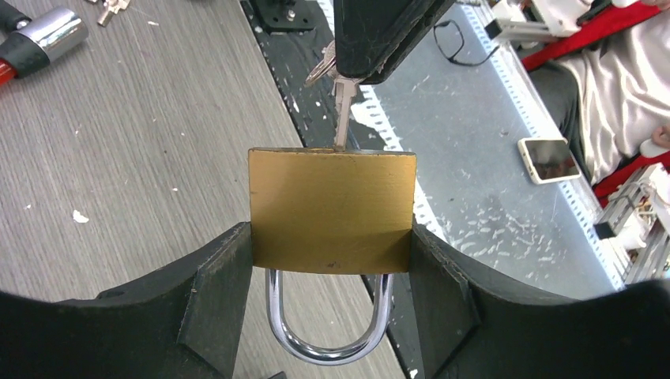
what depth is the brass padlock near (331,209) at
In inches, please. 5.2
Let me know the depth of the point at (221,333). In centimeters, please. 10.4
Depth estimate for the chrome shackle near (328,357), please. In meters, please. 0.155
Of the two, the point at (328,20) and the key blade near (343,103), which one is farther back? point at (328,20)
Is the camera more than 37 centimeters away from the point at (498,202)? Yes.
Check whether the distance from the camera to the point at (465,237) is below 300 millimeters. No.
